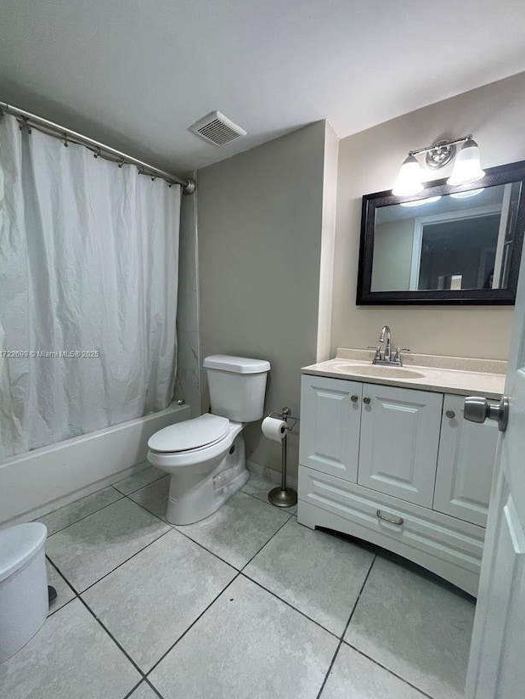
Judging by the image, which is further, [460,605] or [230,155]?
[230,155]

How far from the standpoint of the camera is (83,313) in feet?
5.36

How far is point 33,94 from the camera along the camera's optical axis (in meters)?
1.32

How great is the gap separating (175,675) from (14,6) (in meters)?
2.22

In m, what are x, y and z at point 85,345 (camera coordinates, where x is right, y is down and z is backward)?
(-1.07, -0.02, -1.66)

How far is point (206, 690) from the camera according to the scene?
79 centimetres

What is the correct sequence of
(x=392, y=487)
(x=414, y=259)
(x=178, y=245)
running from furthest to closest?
(x=178, y=245) > (x=414, y=259) > (x=392, y=487)

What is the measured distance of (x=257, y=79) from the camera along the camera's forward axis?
48.4 inches

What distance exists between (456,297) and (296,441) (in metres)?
1.15

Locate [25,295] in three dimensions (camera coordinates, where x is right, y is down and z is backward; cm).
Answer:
(-121, -27, -141)

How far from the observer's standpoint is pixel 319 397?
4.37ft

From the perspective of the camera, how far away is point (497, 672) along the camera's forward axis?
458mm

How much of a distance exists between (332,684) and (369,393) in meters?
0.93

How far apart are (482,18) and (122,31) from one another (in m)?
1.26

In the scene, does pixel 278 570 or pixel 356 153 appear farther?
pixel 356 153

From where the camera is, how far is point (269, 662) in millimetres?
863

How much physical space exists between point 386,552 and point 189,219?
2.39 m

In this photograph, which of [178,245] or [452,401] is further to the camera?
[178,245]

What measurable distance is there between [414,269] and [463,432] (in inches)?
32.9

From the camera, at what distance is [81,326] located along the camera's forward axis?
163 centimetres

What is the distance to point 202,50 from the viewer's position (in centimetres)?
111

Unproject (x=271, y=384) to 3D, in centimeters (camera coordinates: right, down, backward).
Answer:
(6, 23, -178)

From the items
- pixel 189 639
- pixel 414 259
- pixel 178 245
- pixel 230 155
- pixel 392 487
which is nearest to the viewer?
pixel 189 639
